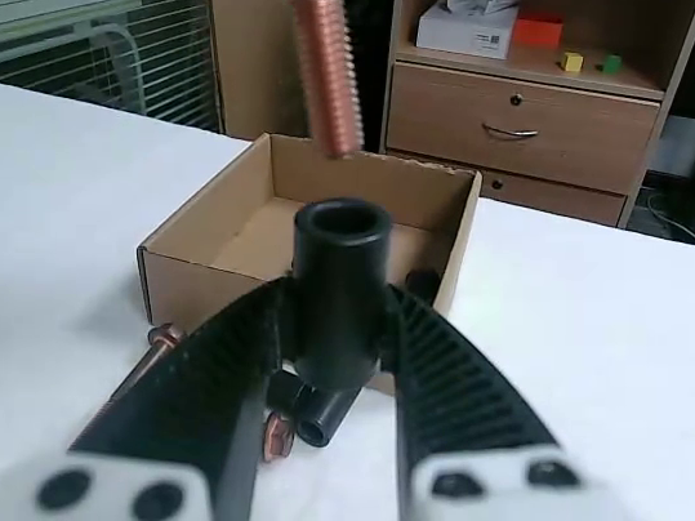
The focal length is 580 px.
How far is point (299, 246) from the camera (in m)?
0.114
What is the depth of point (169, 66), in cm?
113.8
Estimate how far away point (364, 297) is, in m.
0.114
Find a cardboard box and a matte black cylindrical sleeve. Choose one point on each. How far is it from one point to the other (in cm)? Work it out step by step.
Cardboard box: at (477, 34), depth ≈ 113.9 cm
Matte black cylindrical sleeve: at (346, 350), depth ≈ 11.9 cm
Difference across the image ≈ 44.7 cm
Depth difference = 113.9 − 11.9 = 102.0 cm
Total distance = √(difference across the image² + depth difference²) = √(44.7² + 102.0²) = 111.4 cm
